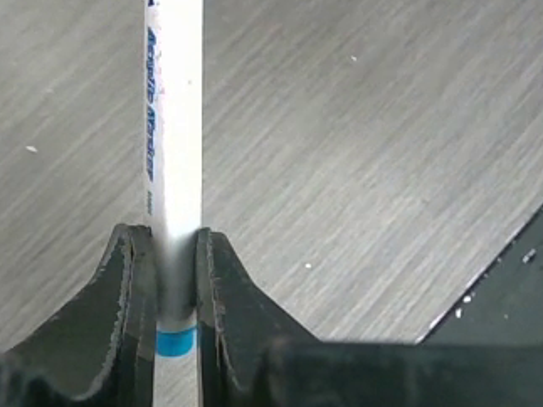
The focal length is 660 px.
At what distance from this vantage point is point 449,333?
299 mm

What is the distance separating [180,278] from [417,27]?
0.686 feet

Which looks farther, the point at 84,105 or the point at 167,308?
the point at 84,105

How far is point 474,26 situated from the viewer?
1.020ft

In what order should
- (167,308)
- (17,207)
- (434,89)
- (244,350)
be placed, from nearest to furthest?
(244,350), (167,308), (17,207), (434,89)

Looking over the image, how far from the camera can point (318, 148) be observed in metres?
0.29

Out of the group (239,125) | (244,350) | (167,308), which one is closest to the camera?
(244,350)

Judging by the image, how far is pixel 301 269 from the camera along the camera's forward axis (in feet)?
0.93

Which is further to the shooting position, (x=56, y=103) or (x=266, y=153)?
(x=266, y=153)

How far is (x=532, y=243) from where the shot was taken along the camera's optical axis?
31.2 cm

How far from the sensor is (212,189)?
0.28 metres

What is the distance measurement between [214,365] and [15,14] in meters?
0.23

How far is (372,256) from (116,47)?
0.14 m

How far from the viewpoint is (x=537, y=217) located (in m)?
0.31

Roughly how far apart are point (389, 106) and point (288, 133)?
0.05 meters

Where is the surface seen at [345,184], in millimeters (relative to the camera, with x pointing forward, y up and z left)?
(291, 9, -31)

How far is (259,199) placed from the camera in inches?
11.07

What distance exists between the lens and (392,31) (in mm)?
301

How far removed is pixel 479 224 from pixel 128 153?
0.518 feet

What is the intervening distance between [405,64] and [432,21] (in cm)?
2.5

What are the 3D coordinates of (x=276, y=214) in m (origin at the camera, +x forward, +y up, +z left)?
(0.283, -0.004, -0.002)

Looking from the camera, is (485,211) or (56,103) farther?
(485,211)

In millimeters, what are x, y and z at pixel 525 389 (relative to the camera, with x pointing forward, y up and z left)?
(35, -9, -13)
